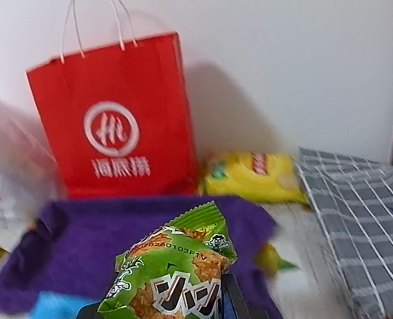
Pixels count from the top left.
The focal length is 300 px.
- Range to the grey checked folded box at (389, 224)? Measure in metres. Just the number.
= 0.382
- The yellow chip bag at (255, 176) or the red paper bag at (119, 123): which one is nearer the camera?
= red paper bag
- Is the green snack packet at (172, 292) or the purple cloth at (119, 235) the nearer one?
= green snack packet
